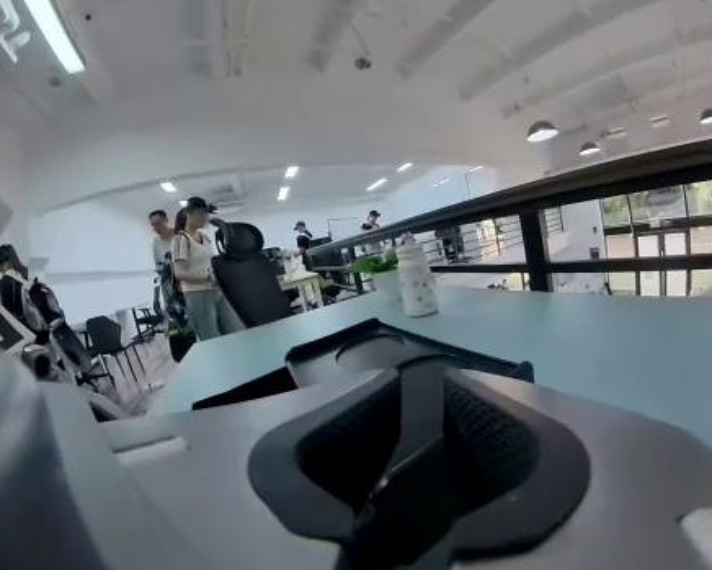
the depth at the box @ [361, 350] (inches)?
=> 11.9 in
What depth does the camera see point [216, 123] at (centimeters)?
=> 259.1 cm
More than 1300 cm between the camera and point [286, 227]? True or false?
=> false
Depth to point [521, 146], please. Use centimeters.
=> 447.2 cm
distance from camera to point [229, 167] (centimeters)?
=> 278.6 cm
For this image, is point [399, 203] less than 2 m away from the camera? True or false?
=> false
